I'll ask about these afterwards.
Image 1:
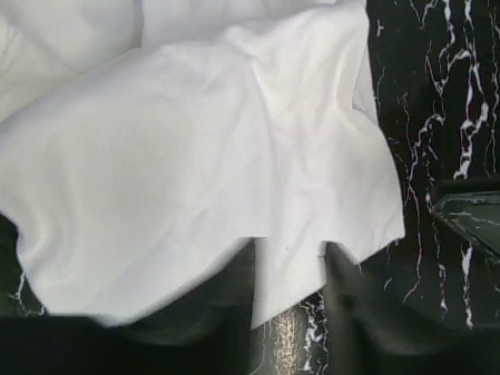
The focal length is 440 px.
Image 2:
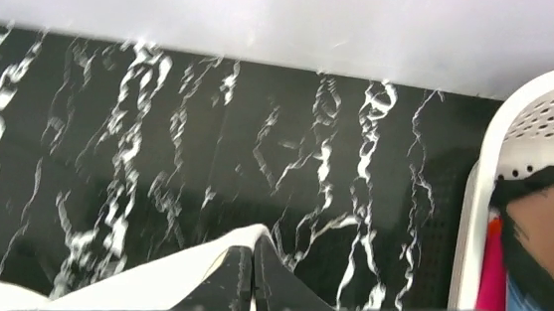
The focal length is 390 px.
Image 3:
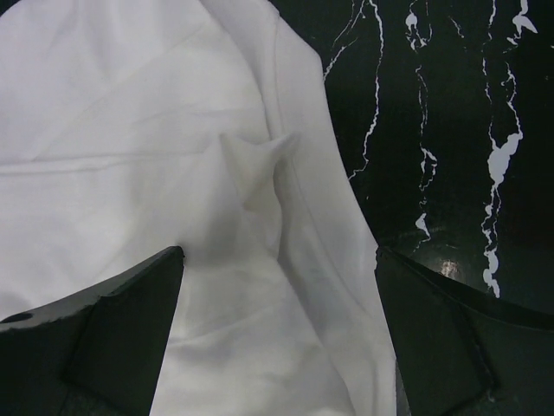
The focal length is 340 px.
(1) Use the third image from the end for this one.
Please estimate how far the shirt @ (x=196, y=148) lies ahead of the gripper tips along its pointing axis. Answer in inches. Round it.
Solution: 3 inches
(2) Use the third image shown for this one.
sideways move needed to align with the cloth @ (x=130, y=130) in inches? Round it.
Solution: Left by 3 inches
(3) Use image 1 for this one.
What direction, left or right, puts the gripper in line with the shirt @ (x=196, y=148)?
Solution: Left
